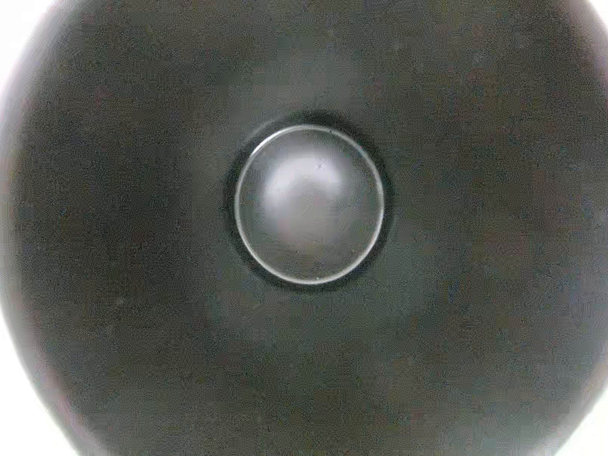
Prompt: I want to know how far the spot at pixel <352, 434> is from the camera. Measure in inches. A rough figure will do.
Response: 3 in.

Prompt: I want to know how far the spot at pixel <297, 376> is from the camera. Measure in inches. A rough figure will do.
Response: 3 in.

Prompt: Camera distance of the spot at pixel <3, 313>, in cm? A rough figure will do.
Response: 6 cm, roughly.

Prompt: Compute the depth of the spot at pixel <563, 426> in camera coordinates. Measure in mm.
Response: The camera is 62 mm from the spot at pixel <563, 426>.

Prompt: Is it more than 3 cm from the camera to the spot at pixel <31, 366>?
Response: Yes.

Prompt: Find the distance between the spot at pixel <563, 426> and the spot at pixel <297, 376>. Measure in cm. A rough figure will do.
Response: That's roughly 7 cm.

